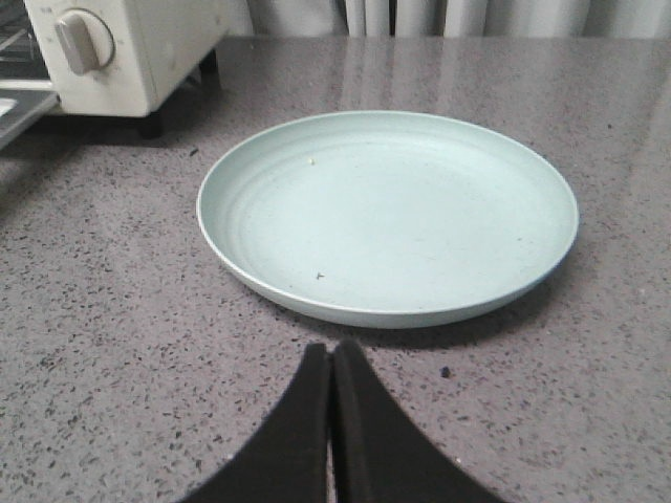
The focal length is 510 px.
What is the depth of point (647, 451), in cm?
18.4
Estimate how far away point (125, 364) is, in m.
0.219
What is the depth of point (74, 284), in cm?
26.1
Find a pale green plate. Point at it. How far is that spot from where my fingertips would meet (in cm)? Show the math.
Where the fingertips would meet: pixel (342, 379), depth ≈ 11.7 cm
Pale green plate: pixel (364, 219), depth ≈ 29.7 cm
Forward = object depth − fingertip depth = 29.7 − 11.7 = 18.0 cm
Right of the fingertips ≈ 1.4 cm
Down from the fingertips ≈ -4.4 cm
Distance = √(forward² + right² + down²) = √(18.0² + 1.4² + (-4.4)²) = 18.6 cm
